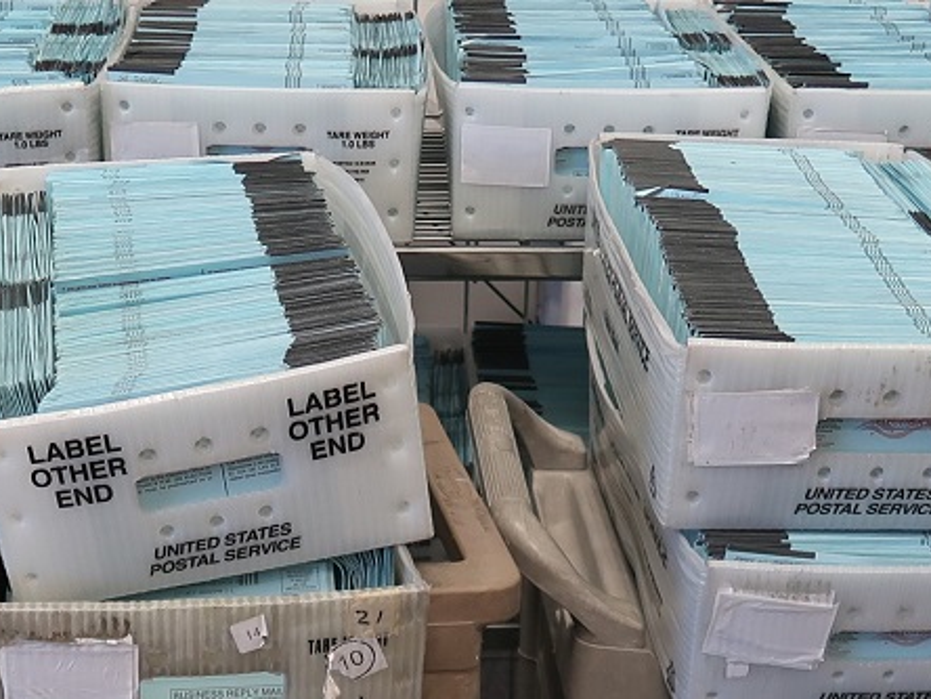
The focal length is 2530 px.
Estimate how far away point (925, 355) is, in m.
1.576
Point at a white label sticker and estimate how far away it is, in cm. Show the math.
Pixel: (770, 628)
Edges: (707, 628), (835, 624)
Apparent span = √((835 - 707)² + (628 - 624)²) = 128 px
Real span ≈ 8.2 cm
Depth = focal length × real span / apparent span = 2530 × 8.2 / 128 = 162.1 cm
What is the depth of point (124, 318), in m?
1.623
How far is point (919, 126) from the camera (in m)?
2.023
